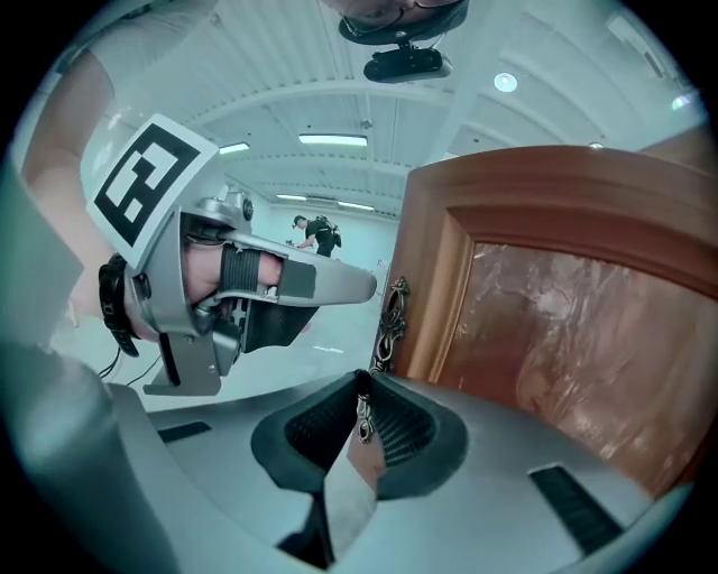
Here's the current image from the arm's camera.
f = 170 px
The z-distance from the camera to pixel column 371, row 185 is 4.35 m.
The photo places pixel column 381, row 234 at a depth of 6.15 m.
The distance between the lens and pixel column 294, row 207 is 6.29 m.
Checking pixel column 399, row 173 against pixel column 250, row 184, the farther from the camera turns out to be pixel column 250, row 184.
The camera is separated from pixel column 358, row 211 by 6.07 m.
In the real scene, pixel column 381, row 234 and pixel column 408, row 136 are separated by 3.95 m, point to point.
